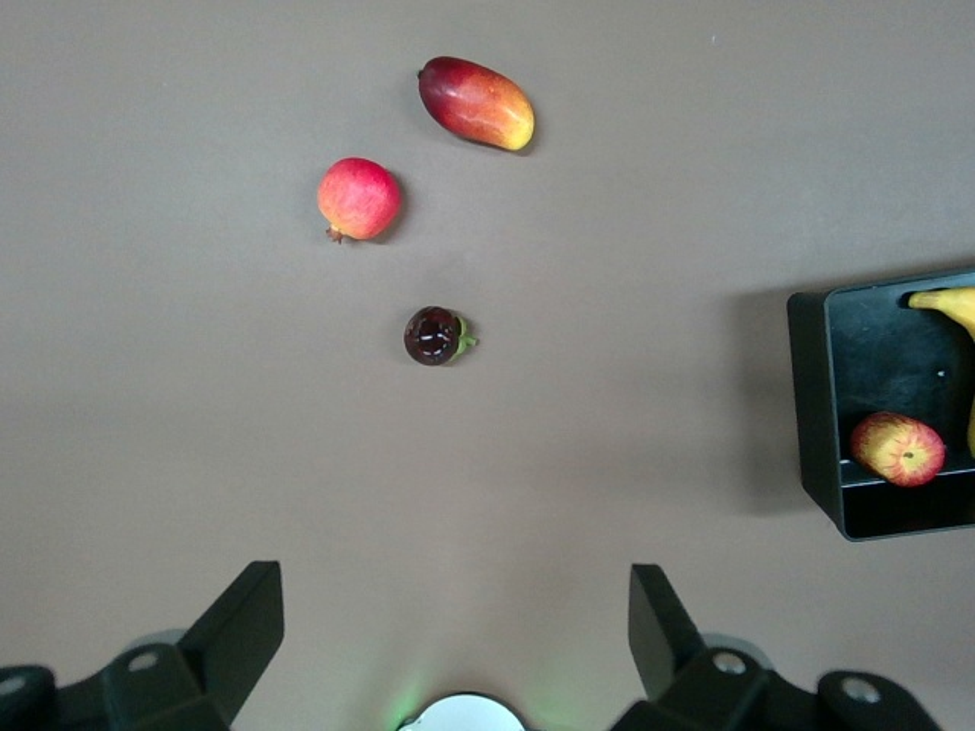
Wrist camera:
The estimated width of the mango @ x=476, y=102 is 6.6 cm.
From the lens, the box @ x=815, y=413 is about 58.2 cm away.
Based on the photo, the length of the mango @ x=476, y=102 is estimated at 12.1 cm.
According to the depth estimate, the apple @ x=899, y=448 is 57.4 cm from the camera.
